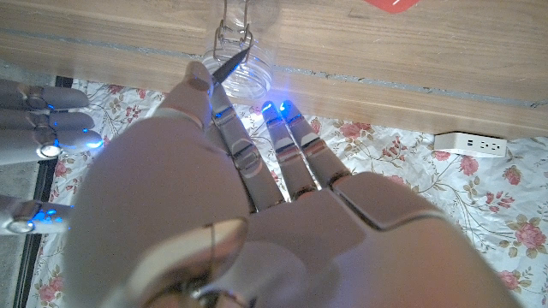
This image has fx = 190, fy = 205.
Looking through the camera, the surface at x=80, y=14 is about 28.6 centimetres away.
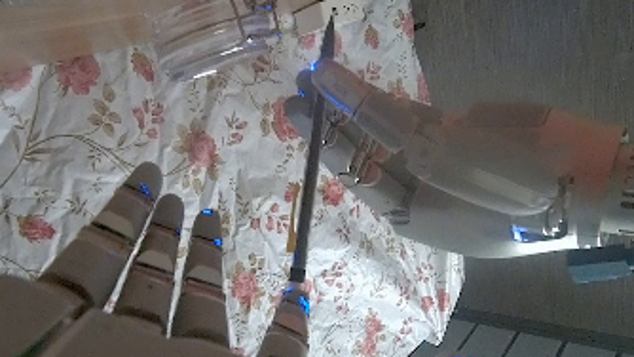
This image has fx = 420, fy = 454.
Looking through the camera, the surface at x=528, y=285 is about 221.5 centimetres away.
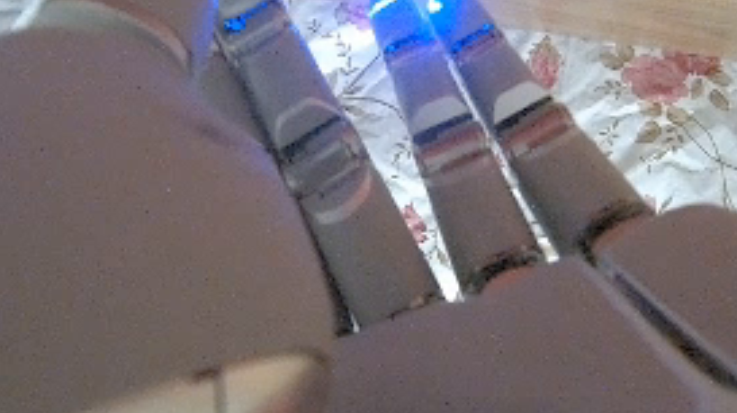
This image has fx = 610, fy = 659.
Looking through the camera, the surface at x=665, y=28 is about 51.1 centimetres away.
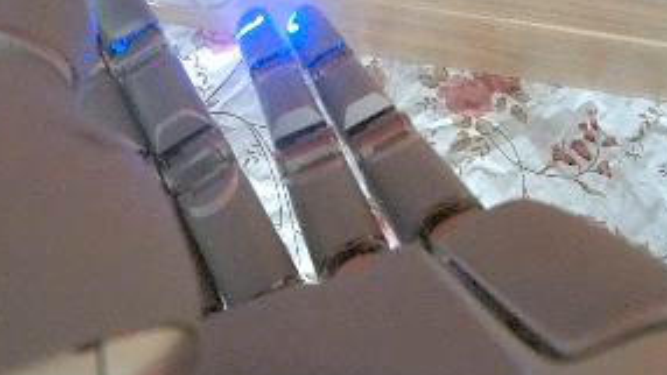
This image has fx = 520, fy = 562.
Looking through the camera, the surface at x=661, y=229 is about 64.8 centimetres away.
